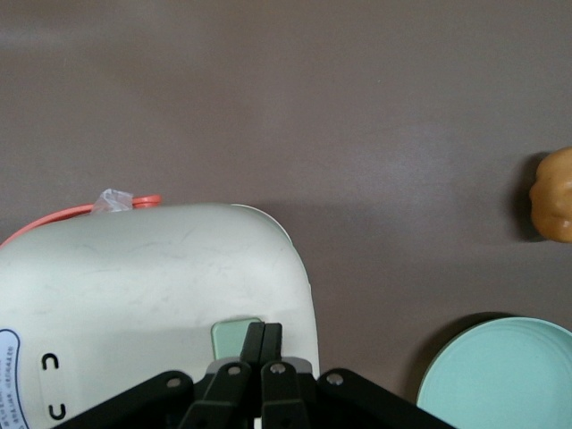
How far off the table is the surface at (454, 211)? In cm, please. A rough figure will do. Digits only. 0
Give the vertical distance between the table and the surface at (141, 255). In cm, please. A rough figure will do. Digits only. 18
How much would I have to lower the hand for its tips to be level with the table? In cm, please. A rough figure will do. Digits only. 20
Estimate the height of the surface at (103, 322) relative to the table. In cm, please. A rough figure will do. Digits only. 18
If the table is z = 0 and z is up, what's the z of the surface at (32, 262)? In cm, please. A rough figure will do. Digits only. 18
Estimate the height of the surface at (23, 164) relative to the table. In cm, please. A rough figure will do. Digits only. 0
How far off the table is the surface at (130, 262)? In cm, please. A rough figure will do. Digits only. 18
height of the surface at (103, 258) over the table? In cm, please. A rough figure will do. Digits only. 18
